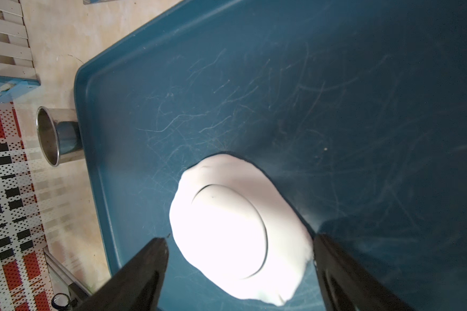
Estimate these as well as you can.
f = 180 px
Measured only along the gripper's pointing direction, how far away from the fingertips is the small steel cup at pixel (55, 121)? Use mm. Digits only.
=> 133
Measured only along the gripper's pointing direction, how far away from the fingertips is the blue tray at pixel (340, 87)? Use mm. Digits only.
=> 25
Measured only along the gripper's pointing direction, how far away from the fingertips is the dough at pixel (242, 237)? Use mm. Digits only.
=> 20
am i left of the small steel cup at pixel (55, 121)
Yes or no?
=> no
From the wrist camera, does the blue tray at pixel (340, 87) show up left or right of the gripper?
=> right
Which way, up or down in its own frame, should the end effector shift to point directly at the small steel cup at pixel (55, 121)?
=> up
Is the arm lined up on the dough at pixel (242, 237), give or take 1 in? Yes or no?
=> yes
